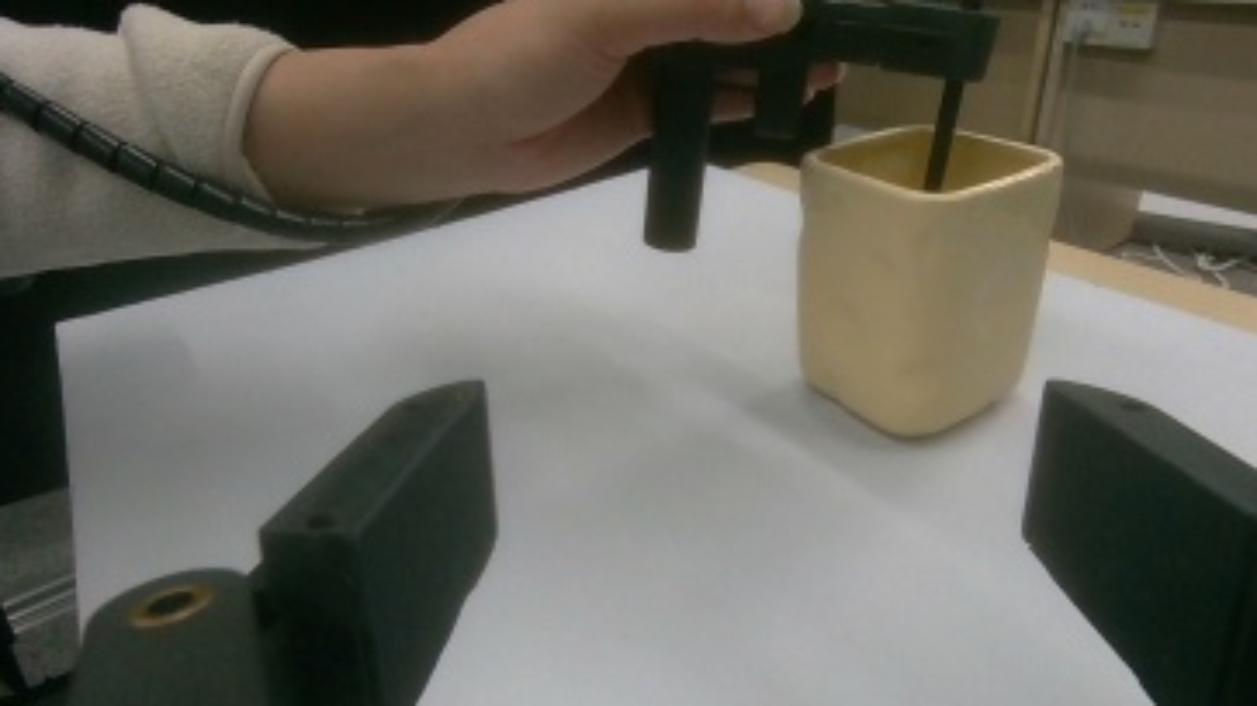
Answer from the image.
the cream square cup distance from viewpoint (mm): 276
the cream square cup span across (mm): 97
